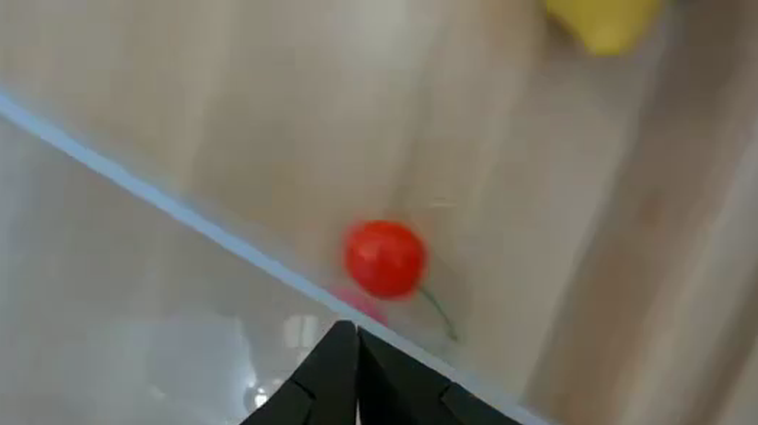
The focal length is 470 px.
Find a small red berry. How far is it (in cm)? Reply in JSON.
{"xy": [386, 258], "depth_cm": 14.5}
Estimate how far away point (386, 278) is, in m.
0.15
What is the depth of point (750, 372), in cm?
18.1
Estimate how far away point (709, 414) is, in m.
0.18
